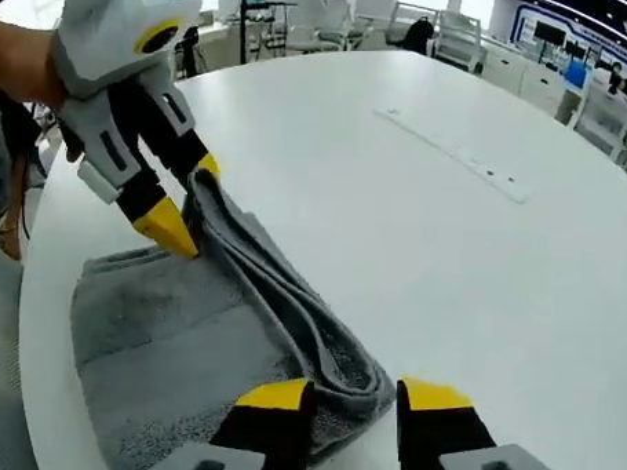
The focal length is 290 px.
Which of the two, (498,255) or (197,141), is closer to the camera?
(197,141)

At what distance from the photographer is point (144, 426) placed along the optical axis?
11.5 cm

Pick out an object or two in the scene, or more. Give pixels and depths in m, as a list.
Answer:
- towel (166, 343): 0.156 m

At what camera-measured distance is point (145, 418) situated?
0.388 ft

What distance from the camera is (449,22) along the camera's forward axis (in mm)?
1990

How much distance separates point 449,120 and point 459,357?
42.7 centimetres

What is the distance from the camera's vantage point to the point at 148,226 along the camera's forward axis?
16.3 cm

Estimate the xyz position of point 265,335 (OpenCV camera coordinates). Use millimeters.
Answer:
(-28, 56, 155)

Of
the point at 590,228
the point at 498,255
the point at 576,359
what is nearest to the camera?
the point at 576,359

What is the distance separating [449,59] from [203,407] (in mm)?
2972

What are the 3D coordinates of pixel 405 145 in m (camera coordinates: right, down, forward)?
(0.123, -0.124, 0.371)

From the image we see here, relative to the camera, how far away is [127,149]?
14.7cm

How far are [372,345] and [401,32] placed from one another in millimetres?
3080

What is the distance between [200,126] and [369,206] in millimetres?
308

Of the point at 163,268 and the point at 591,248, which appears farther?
the point at 591,248

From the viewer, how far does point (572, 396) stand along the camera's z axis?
0.134 metres

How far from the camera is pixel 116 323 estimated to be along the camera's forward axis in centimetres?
16.7

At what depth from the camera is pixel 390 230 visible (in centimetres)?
25.8
